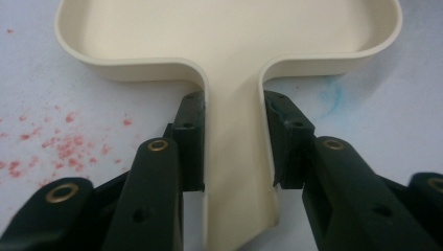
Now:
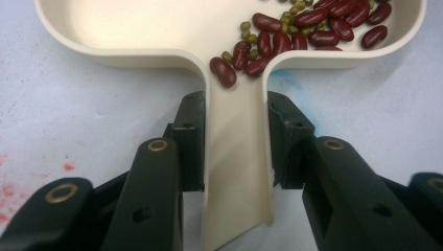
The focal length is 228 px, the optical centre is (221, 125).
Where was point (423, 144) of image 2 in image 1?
[430, 101]
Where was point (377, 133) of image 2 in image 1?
[387, 92]
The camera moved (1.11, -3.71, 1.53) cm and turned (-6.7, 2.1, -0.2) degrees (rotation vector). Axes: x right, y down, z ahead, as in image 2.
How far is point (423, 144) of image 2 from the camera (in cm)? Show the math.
In image 1: (430, 101)
Lens distortion: small
Corrected for the turn = (430, 101) rotated by (6.7, -2.1, 0.2) degrees = (419, 76)
Shift in y = 76 - 144 = -68 px
Pixels from centre = 76 - 125 = -49 px
Depth = (focal length · move down - pixels from centre · move ahead) / shift = (228 · (-3.71) - (-49) · 1.53) / (-68) = (-845.88 - (-74.97)) / (-68) = -770.91 / (-68) = 11.3 cm
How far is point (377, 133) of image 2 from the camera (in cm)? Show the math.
In image 1: (387, 92)
Lens distortion: small
Corrected for the turn = (387, 92) rotated by (6.7, -2.1, 0.2) degrees = (378, 66)
Shift in y = 66 - 133 = -67 px
Pixels from centre = 66 - 125 = -59 px
Depth = (focal length · move down - pixels from centre · move ahead) / shift = (228 · (-3.71) - (-59) · 1.53) / (-67) = (-845.88 - (-90.27)) / (-67) = -755.61 / (-67) = 11.3 cm
